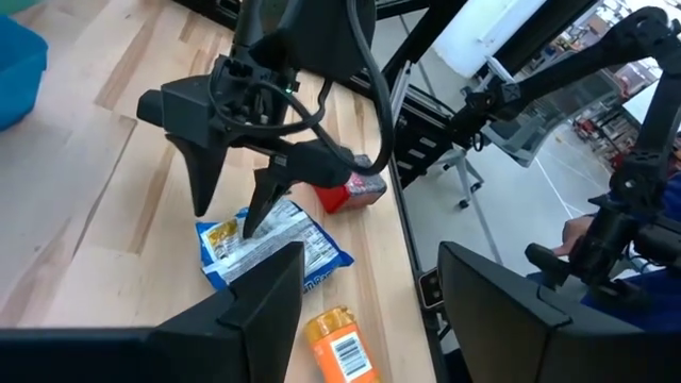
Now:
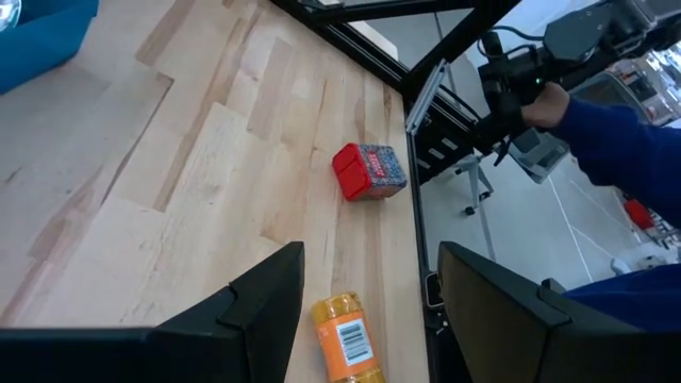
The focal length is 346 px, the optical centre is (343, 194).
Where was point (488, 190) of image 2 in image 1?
[479, 181]
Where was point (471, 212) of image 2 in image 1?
[465, 205]
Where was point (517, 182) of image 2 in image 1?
[505, 169]
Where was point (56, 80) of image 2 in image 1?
[14, 138]
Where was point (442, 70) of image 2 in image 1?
[408, 72]
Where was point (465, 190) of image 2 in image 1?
[456, 185]
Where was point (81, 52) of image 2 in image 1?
[37, 106]
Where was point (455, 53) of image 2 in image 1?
[420, 52]
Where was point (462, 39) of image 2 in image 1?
[424, 38]
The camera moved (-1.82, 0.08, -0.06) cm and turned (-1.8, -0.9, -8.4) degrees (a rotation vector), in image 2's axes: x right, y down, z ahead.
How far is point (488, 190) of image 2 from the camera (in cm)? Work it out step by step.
Same point in image 1: (479, 181)
Lens distortion: small
Without the rotation = (479, 181) rotated by (1.8, 0.9, 8.4) degrees = (487, 191)
Shift in x = 487 - 488 = -1 px, too small to triangulate
Estimated depth ~ 276.3 cm
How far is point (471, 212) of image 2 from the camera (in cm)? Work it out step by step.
Same point in image 1: (465, 205)
Lens distortion: small
Without the rotation = (465, 205) rotated by (1.8, 0.9, 8.4) degrees = (469, 212)
Shift in x = 469 - 471 = -2 px, too small to triangulate
Estimated depth ~ 249.5 cm
